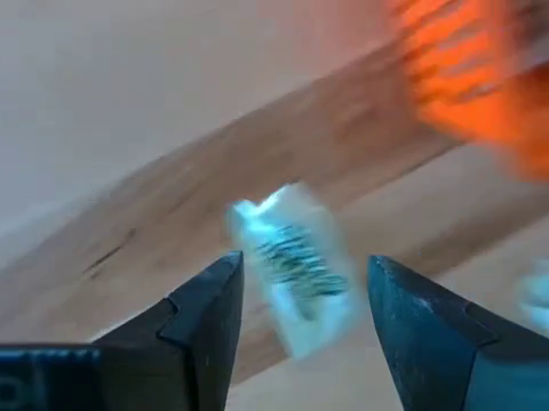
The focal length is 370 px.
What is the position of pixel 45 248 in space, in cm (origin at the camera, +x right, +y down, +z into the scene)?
(-7.6, 1.4, 12.2)

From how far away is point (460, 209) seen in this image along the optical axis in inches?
5.61

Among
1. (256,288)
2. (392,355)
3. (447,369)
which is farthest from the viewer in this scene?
(256,288)

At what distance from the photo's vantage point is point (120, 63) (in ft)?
0.378

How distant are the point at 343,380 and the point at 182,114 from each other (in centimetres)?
11.9

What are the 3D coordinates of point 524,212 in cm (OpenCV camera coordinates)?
(10.1, 0.3, 14.7)

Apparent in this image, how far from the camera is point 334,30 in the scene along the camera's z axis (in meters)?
0.123

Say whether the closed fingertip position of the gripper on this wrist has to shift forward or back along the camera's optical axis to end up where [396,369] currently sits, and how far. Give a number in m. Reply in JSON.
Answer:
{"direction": "back", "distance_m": 0.023}

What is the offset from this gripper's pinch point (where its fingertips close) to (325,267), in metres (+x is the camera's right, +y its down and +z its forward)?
(0.008, 0.003, 0.027)

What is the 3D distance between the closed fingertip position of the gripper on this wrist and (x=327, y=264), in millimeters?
29

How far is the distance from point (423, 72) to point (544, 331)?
118 millimetres

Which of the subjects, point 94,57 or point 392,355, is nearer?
point 392,355

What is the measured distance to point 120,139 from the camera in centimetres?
11.9

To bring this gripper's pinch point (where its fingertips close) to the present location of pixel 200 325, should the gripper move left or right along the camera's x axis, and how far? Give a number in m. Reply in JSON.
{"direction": "left", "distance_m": 0.024}

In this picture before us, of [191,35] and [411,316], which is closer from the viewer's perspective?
[411,316]

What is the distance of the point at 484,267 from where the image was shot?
0.488 feet

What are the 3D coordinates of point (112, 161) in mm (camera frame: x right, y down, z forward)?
(-52, -14, 120)

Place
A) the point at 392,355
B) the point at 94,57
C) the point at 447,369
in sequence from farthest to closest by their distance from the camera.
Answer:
the point at 94,57
the point at 392,355
the point at 447,369

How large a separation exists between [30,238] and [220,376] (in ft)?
0.273

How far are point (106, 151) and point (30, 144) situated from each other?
0.023 m

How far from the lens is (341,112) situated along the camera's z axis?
129 mm

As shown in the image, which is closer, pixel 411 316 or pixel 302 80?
pixel 411 316

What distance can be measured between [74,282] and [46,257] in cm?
1.2

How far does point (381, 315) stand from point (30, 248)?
0.366ft

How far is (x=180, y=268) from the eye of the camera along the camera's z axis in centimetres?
13.0

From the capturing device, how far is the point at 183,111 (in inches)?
4.75

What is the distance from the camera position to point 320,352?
0.473 ft
